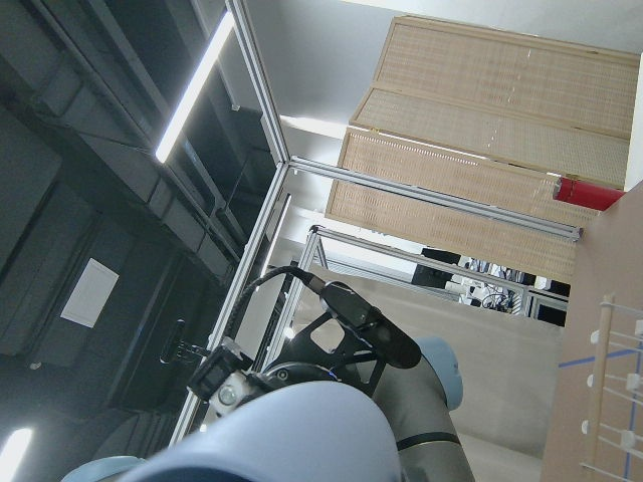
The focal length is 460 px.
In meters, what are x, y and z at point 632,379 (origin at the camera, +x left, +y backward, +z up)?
(-0.381, -0.566, -0.172)

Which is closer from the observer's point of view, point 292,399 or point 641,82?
point 292,399

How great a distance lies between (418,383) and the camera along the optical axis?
409 mm

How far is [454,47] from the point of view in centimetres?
219.8

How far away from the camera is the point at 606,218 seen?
3.912 feet

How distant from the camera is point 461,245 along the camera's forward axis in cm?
183.8

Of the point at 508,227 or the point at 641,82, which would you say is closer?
the point at 641,82

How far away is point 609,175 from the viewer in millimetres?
1811

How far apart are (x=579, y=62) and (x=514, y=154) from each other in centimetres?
65.5

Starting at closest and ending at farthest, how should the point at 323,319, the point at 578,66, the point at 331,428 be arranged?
the point at 331,428, the point at 323,319, the point at 578,66

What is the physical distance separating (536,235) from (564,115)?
23.96 inches

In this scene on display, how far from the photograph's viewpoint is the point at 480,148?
1.90 m

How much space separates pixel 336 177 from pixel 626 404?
93.7cm

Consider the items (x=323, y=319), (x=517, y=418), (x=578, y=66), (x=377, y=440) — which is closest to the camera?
(x=377, y=440)

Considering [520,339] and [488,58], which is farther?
[488,58]

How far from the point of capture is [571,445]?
104.7cm

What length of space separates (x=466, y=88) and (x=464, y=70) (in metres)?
0.10

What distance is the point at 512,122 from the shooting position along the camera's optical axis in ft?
6.64

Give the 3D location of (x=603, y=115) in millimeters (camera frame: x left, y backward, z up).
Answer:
(-1227, -2014, 539)

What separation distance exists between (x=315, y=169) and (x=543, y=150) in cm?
103.1

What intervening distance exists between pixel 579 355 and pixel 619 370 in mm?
210

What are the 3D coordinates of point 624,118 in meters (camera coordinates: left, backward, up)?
(-1.314, -2.004, 0.523)

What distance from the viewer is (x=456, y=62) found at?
216.8 centimetres
